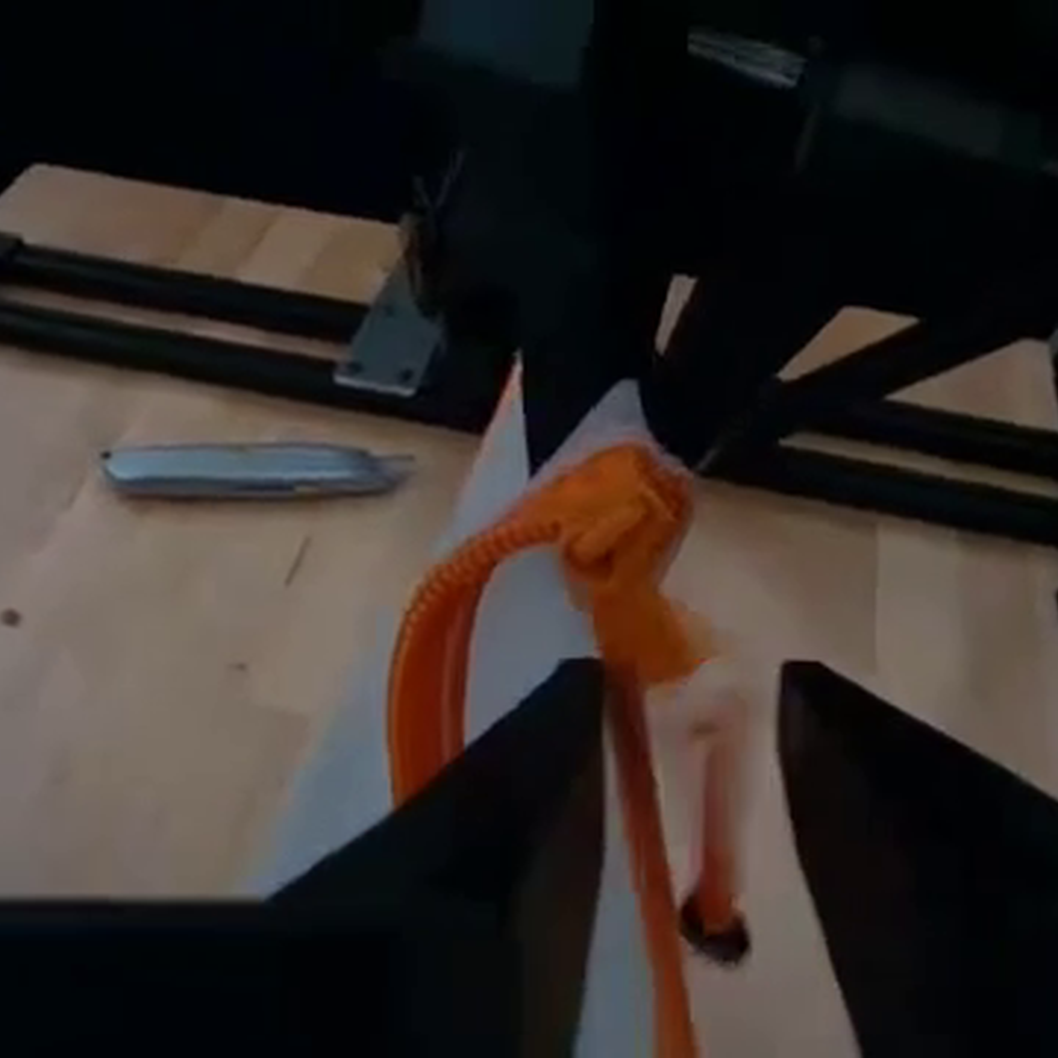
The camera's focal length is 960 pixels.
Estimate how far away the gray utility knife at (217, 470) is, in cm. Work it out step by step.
Physical size ≈ 15.8 cm
Endpoints: (104, 470), (407, 470)
Size in the image = 407 - 104 = 303 px
Distance from the camera = focal length × physical size / size in the image = 960 × 15.8 / 303 = 50.1 cm
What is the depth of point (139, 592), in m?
0.48
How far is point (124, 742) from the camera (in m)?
0.43
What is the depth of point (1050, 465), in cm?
55.2
